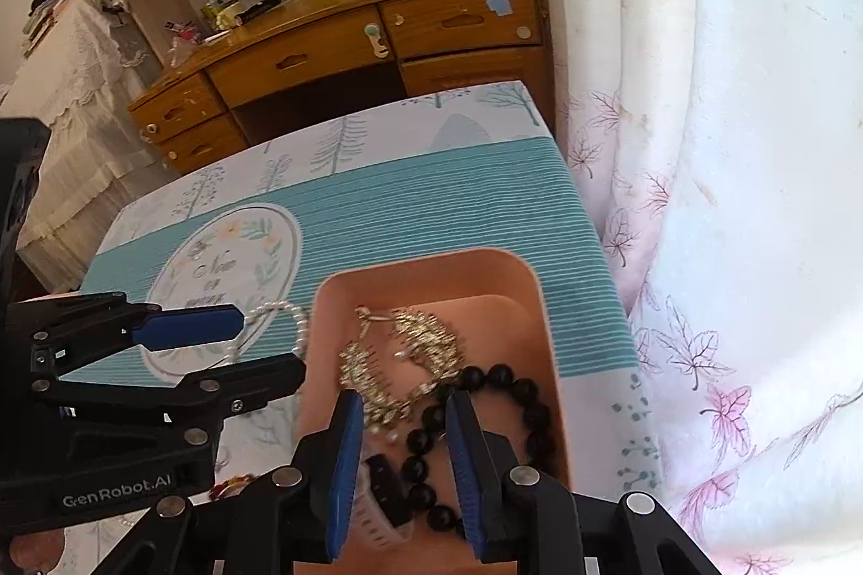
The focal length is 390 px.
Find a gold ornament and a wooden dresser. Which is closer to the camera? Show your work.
Gold ornament: pixel (429, 344), depth ≈ 23.3 cm
Wooden dresser: pixel (366, 42), depth ≈ 73.2 cm
Comparison: 23.3 < 73.2
Answer: gold ornament
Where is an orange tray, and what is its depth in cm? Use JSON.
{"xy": [485, 292], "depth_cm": 24.6}
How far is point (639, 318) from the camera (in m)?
0.387
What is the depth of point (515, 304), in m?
0.238
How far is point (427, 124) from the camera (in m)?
0.382
